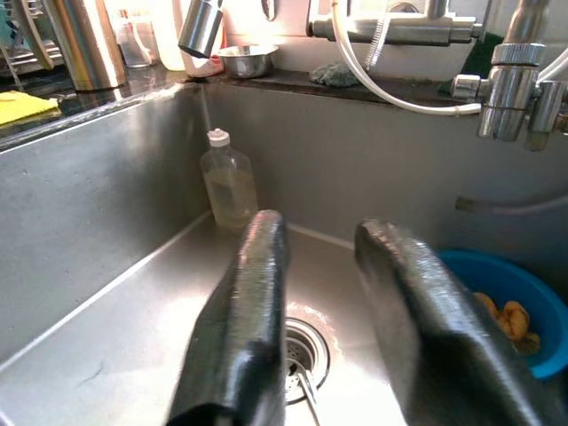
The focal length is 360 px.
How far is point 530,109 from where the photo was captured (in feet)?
0.662

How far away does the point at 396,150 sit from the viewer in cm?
41.0

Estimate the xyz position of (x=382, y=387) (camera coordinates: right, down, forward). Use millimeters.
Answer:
(100, 182, 355)

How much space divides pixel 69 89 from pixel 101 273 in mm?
269

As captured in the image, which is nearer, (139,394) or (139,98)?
(139,394)

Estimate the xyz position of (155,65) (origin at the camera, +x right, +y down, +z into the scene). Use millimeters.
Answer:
(-214, -239, 602)

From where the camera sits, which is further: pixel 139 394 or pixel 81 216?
pixel 81 216

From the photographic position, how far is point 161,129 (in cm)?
49.1

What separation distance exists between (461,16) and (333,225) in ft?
0.969

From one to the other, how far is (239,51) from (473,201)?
359 mm

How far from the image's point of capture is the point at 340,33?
37.5cm

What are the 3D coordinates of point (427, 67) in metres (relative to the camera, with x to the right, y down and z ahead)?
(0.161, -0.153, 0.392)

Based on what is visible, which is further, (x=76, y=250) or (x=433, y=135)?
(x=76, y=250)

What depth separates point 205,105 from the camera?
53.5 centimetres

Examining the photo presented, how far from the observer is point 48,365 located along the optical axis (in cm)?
40.4

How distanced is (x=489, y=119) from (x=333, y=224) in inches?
12.84

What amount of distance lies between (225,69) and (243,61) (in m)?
0.044

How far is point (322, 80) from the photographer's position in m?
0.430

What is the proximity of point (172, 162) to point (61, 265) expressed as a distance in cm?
19.6

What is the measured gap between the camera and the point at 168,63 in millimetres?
567

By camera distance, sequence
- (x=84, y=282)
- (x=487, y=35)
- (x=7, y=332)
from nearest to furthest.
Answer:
(x=487, y=35) → (x=7, y=332) → (x=84, y=282)

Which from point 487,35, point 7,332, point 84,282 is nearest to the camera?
point 487,35

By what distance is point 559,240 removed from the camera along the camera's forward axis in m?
0.355
